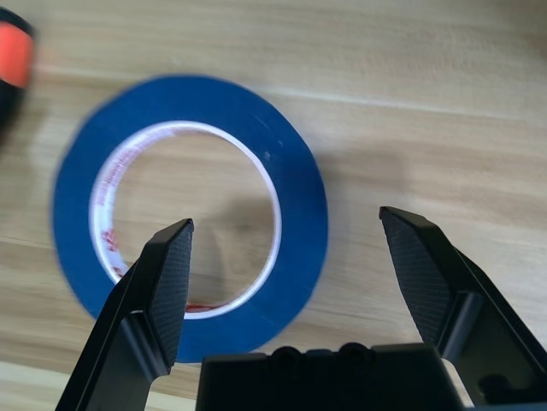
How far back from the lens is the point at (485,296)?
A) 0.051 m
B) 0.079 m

B

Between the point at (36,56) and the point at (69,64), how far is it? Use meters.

0.018 m

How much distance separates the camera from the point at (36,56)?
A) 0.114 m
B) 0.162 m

B

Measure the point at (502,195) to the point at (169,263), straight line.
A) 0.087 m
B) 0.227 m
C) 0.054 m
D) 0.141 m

D

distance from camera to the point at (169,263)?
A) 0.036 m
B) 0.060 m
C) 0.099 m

C

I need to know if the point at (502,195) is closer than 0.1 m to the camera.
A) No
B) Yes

A

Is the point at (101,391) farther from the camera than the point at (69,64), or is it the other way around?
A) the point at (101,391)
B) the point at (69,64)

B

